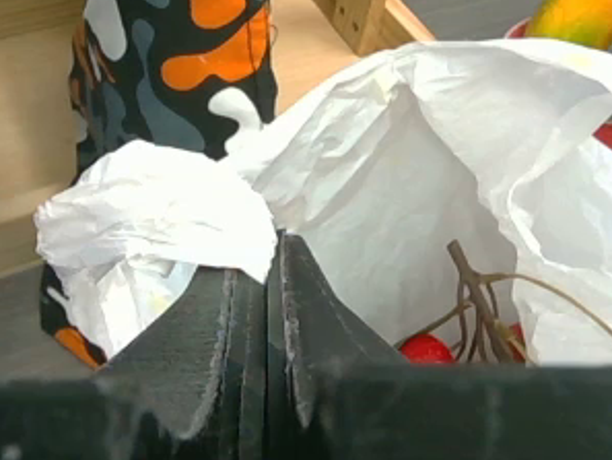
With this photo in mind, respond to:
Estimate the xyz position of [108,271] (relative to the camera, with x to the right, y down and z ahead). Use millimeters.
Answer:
(-32, 7, 132)

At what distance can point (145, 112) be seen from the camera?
1.012 feet

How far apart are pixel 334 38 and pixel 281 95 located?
87 mm

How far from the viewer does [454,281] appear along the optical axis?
15.65 inches

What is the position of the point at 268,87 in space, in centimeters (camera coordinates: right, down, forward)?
(-1.4, -5.5, 31.0)

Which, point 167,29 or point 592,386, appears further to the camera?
point 167,29

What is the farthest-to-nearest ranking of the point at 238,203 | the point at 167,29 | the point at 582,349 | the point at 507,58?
the point at 582,349 > the point at 507,58 > the point at 167,29 > the point at 238,203

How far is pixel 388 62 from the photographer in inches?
13.07

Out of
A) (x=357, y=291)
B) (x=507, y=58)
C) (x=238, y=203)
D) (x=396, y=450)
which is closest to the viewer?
(x=396, y=450)

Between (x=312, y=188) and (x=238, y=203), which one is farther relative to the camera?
(x=312, y=188)

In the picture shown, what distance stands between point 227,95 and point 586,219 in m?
0.159

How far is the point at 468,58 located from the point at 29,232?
0.931 ft

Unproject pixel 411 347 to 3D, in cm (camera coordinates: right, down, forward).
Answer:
(5.2, 5.8, 41.4)

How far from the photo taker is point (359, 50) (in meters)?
0.645

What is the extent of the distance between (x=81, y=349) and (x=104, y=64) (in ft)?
0.666

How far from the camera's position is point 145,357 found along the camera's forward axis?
0.089 metres

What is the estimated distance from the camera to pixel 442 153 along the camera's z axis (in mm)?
362

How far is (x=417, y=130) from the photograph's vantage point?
354 millimetres

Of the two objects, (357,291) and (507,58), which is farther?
(357,291)

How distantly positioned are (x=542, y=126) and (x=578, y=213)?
0.140ft

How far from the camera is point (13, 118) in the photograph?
0.567m

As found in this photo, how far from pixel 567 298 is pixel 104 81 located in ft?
0.714

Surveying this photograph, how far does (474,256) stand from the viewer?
0.385 m
